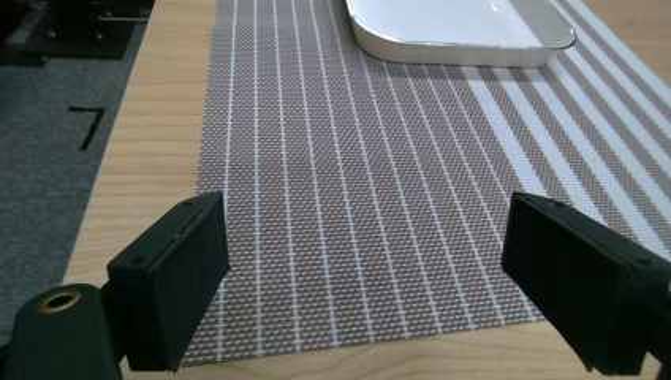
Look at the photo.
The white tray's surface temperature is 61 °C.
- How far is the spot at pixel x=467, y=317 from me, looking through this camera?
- 12.8 cm
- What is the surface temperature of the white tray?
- The white tray's surface temperature is 61 °C.
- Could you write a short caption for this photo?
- A robot gripper reaches over a striped woven placemat on a wooden table.
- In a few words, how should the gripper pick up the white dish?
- Grip the rim gently, keeping it level.
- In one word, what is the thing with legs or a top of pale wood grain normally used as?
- Table
